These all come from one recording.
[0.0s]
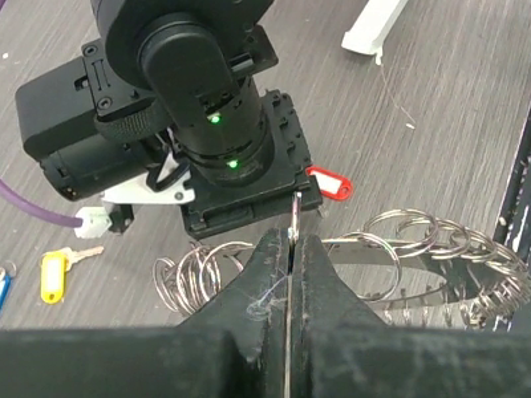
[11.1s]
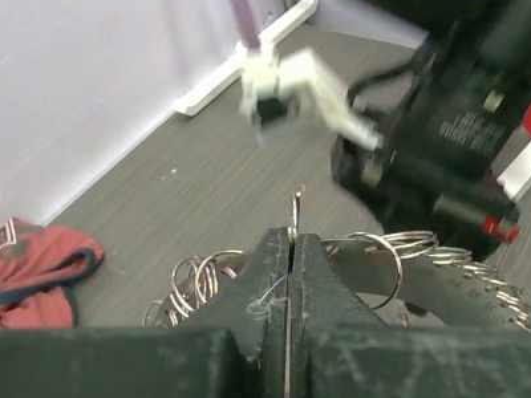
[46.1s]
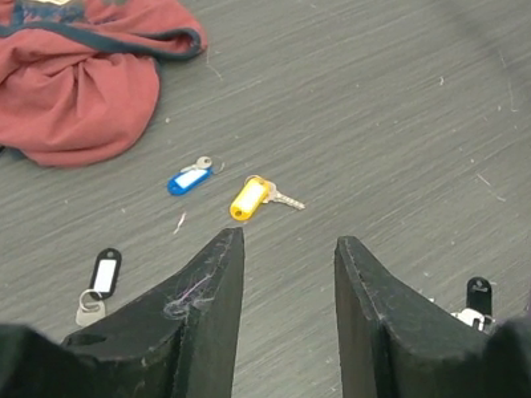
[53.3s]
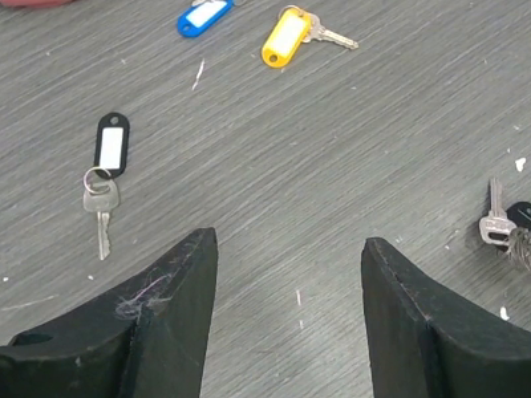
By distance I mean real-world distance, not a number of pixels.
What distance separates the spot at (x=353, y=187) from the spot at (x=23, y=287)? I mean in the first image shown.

32.8 cm

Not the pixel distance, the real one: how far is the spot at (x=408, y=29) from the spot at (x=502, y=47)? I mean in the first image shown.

9.3 cm

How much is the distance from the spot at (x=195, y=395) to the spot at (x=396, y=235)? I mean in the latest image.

25.3 cm

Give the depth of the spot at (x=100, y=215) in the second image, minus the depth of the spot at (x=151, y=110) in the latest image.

38.6 cm

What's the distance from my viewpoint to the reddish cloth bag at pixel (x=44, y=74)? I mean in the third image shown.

50.3 cm

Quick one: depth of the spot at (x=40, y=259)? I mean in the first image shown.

51.8 cm

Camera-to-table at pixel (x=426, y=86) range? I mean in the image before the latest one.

58.7 cm

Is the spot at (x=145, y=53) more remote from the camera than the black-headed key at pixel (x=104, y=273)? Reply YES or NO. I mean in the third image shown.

YES

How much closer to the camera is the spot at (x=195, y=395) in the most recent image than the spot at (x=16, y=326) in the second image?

47.9 cm

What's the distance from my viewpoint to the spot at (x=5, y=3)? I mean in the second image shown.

65.8 cm

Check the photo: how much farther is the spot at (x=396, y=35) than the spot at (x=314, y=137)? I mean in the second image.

14.5 cm

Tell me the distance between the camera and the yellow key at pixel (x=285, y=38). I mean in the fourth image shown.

37.5 cm

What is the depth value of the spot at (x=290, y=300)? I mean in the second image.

9.4 cm

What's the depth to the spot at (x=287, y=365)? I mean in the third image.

43.4 cm

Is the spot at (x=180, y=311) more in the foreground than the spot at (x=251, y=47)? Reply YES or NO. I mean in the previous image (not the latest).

YES

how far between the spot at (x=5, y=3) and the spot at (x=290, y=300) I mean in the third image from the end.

70.5 cm

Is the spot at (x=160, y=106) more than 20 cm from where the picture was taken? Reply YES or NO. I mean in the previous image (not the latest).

YES

